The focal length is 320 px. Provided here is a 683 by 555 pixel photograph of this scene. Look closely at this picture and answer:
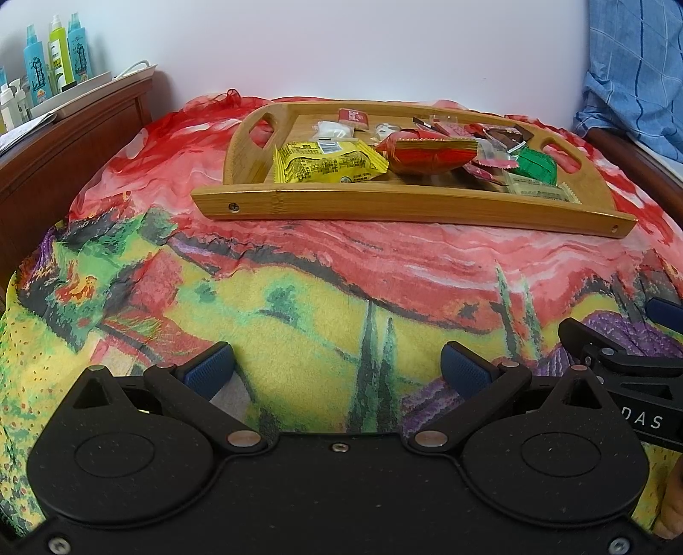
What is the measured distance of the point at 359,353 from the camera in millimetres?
151

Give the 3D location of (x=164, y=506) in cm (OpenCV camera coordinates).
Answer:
(-2.9, 4.0, 3.6)

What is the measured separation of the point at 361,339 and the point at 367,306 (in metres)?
0.02

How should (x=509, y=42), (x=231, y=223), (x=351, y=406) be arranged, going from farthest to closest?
(x=509, y=42) > (x=231, y=223) > (x=351, y=406)

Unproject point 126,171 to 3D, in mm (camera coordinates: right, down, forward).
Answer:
(-290, -133, 348)

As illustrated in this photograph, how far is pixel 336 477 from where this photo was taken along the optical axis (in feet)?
0.16

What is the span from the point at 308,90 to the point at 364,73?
11.8 centimetres

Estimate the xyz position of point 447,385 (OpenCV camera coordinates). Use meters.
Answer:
(0.052, 0.056, 0.140)

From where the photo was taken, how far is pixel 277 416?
129mm

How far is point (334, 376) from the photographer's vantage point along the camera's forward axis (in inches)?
5.62

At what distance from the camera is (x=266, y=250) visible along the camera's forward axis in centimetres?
19.9

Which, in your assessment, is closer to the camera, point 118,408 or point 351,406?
point 118,408

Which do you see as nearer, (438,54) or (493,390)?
(493,390)

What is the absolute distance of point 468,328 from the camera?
15.9 centimetres

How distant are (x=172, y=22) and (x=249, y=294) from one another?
2.147 ft

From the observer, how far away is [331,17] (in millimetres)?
465

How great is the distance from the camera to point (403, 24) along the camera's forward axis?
0.47 meters

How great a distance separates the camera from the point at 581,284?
177 mm

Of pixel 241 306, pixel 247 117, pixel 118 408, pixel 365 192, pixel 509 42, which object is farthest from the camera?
pixel 509 42

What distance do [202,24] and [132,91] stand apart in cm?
20.0

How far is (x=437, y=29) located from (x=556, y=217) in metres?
0.51

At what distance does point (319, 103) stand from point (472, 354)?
0.38m

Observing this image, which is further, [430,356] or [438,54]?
[438,54]
